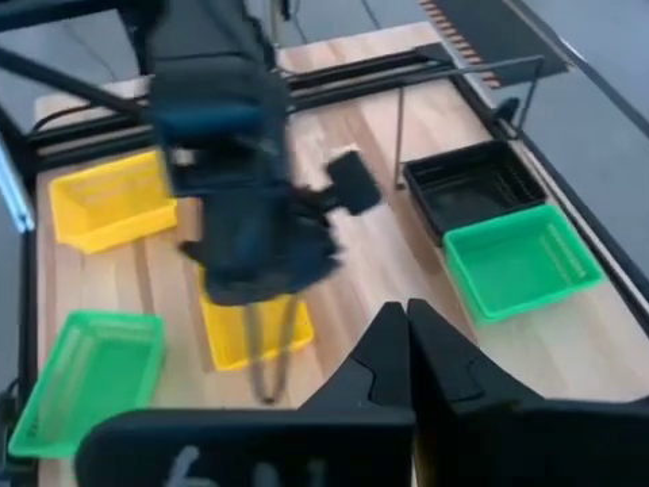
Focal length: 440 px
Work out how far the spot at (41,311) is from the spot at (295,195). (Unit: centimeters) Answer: 42.6 centimetres.
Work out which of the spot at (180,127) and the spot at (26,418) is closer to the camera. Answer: The spot at (180,127).
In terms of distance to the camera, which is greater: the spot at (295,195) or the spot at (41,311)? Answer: The spot at (41,311).
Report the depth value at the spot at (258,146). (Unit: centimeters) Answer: 28.7 centimetres.
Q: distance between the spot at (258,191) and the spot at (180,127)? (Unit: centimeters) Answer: 6.1 centimetres.
